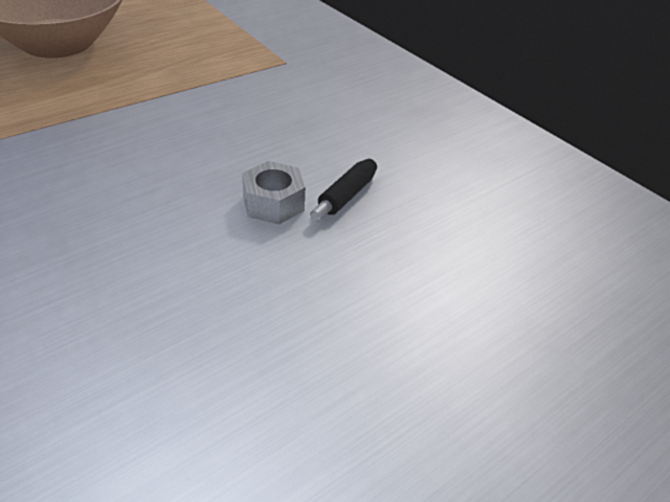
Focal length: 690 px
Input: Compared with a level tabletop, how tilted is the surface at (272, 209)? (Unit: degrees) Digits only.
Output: 90
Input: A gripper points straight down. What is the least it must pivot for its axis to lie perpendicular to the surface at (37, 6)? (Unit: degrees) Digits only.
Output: 50
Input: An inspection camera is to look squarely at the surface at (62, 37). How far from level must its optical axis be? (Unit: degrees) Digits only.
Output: 36
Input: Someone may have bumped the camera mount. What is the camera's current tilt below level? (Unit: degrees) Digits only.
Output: 42
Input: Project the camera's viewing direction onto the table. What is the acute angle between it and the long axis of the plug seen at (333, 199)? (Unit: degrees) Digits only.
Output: 29
